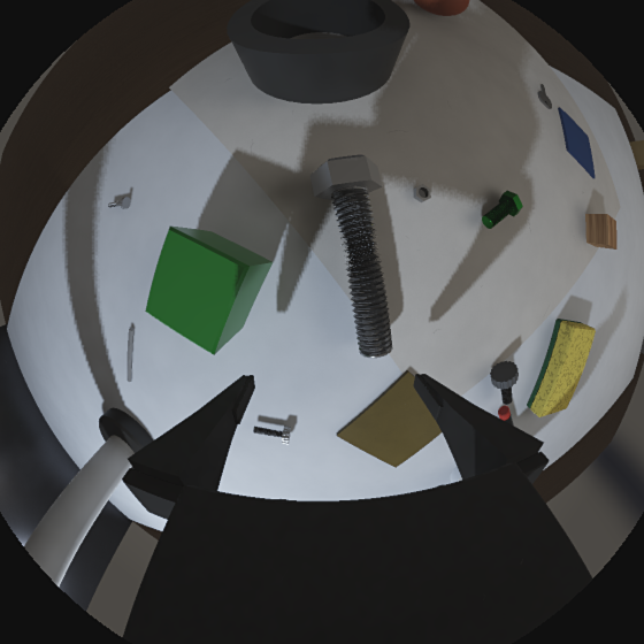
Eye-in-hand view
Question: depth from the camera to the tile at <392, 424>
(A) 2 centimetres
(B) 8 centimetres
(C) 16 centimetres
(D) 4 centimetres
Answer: (C) 16 centimetres

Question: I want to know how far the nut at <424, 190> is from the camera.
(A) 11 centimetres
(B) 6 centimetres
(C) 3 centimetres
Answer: (A) 11 centimetres

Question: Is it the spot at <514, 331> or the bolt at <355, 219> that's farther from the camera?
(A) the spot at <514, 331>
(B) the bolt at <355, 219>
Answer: (A) the spot at <514, 331>

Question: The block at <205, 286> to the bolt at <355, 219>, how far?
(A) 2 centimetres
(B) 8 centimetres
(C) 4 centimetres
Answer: (B) 8 centimetres

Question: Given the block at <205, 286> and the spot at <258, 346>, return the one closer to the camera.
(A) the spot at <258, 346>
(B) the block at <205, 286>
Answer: (B) the block at <205, 286>

